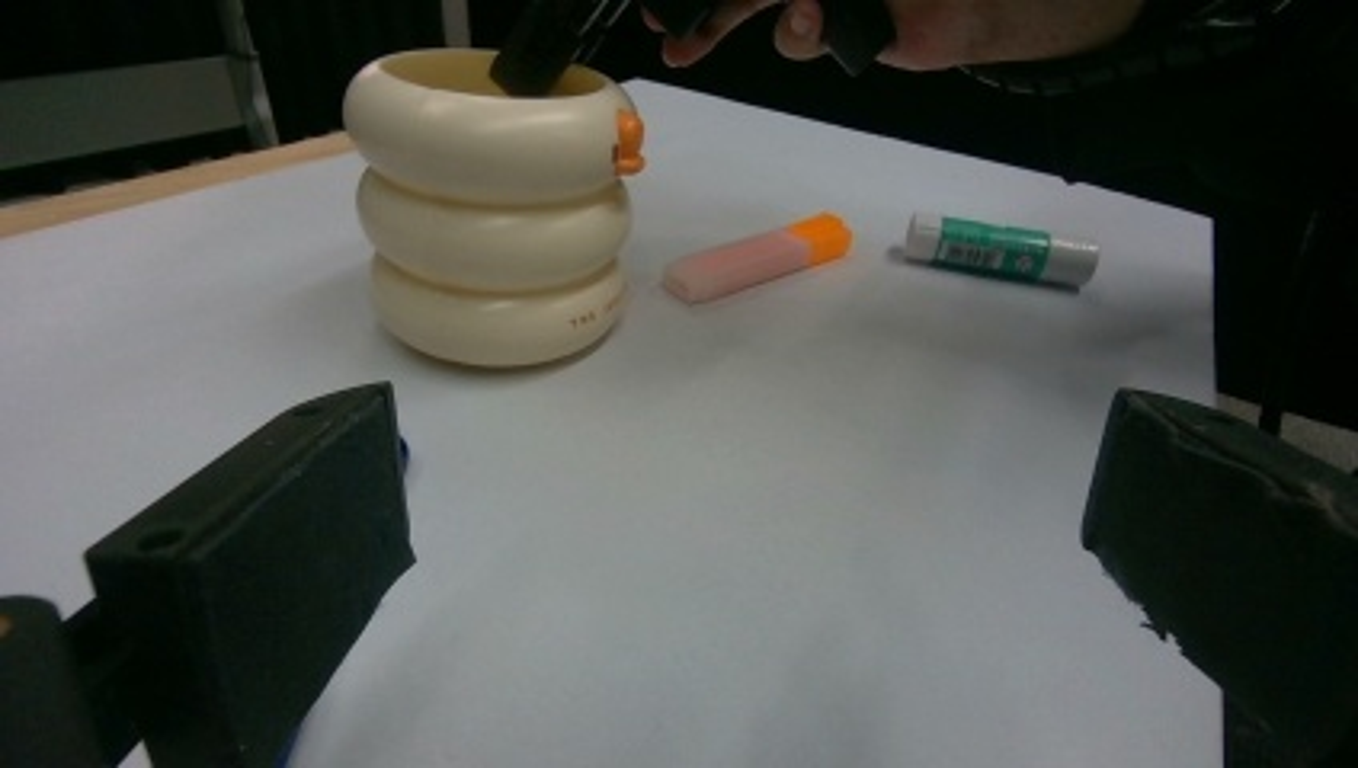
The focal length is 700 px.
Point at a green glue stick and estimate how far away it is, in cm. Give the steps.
Location: (1020, 254)
Edges: (908, 238), (1095, 265)
Apparent size = sqrt((1095 - 908)**2 + (265 - 238)**2) = 189 px
Actual size ~ 9.8 cm
Distance from the camera = focal length * actual size / apparent size = 700 * 9.8 / 189 = 36.3 cm
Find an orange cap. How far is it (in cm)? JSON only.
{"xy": [821, 232], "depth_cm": 37.2}
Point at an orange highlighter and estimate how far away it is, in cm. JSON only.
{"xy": [738, 264], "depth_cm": 34.0}
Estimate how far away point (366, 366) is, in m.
0.266
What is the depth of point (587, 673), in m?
0.171
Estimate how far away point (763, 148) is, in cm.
53.6
